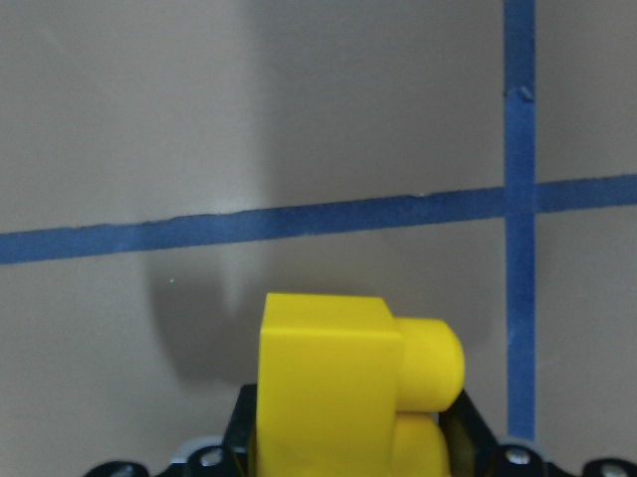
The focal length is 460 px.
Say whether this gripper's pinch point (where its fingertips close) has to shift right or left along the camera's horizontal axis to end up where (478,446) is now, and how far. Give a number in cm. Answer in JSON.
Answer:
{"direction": "right", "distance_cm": 2.7}

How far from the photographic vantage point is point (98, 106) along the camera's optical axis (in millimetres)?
145

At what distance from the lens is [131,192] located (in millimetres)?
150

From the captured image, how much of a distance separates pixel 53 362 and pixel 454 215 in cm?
14.7

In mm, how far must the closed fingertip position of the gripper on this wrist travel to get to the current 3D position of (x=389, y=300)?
38

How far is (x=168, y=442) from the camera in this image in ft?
0.547

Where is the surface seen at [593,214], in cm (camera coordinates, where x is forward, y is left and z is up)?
(15.8, -9.3, 0.9)

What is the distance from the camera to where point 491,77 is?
0.486 feet

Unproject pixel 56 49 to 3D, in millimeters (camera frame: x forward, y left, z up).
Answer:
(141, 81, 59)

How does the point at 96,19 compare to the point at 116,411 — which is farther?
the point at 116,411

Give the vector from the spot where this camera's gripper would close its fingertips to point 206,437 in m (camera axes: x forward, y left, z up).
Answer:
(0.007, 0.054, -0.014)

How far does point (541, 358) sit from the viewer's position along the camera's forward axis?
16.7 cm

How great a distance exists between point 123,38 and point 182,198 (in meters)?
0.052

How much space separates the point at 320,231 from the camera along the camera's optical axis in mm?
155

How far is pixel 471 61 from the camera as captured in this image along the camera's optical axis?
0.482 feet

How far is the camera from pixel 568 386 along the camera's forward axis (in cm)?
16.9

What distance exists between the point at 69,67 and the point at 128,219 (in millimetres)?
50

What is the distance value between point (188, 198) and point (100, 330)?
2.19 inches

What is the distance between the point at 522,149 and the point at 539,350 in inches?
2.84

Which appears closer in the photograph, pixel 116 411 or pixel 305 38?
pixel 305 38

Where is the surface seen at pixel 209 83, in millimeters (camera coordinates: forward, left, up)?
(145, 35, 49)

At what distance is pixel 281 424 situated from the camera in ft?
0.414

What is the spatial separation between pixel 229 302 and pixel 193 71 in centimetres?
7.6
